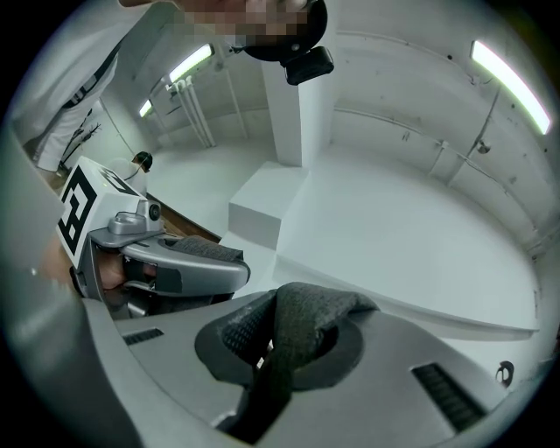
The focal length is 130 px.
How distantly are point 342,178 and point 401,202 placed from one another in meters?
0.59

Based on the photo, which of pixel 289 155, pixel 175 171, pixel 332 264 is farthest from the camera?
pixel 175 171

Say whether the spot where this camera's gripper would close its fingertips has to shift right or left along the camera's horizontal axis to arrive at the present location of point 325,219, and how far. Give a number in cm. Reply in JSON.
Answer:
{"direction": "right", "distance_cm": 35.0}

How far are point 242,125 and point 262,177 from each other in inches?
60.63

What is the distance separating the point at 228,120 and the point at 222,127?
211 mm

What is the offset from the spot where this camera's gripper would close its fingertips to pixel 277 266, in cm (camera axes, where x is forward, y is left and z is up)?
(80.6, 1.0, -23.8)

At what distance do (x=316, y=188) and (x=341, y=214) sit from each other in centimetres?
32.0

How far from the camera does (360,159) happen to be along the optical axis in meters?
1.23

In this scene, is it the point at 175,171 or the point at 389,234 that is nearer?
the point at 389,234

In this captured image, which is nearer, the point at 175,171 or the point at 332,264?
the point at 332,264

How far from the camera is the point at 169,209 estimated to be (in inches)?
58.02

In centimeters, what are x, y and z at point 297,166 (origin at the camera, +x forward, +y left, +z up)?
(111.0, -15.0, 52.4)

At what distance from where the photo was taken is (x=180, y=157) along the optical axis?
6.664 ft

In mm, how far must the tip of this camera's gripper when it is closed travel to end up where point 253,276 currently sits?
800

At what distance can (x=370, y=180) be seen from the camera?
107.9 centimetres

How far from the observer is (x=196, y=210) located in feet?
4.28

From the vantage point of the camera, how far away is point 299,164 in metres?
1.10

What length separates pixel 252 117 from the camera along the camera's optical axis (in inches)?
65.54

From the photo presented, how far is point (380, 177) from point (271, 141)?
153.9 centimetres

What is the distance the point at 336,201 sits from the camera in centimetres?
101.5

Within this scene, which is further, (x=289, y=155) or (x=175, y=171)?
(x=175, y=171)

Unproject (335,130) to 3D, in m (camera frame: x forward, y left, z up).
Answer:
(1.398, -0.705, 1.208)

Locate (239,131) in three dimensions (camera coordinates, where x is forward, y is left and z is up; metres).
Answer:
(1.917, 0.696, 1.600)

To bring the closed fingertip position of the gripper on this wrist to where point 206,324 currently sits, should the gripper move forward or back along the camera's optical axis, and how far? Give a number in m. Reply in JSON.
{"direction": "back", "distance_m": 0.054}

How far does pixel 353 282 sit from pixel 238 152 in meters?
2.06

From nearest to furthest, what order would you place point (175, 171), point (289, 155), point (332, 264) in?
point (332, 264)
point (289, 155)
point (175, 171)

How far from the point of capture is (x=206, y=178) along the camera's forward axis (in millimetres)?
1542
